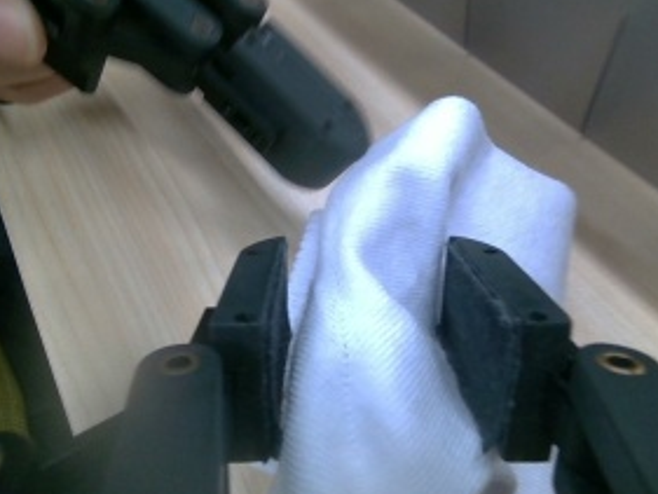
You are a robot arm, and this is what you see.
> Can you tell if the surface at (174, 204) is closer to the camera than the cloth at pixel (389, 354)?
No.
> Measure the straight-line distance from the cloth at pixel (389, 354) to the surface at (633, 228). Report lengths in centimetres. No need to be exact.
Around 11 centimetres.
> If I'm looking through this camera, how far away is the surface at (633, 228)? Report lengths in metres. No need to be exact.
Around 0.16 metres.
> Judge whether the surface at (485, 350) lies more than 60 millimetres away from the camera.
Yes.
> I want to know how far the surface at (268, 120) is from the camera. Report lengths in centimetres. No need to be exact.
Around 13 centimetres.
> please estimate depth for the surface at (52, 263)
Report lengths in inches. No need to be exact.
Around 7 inches.
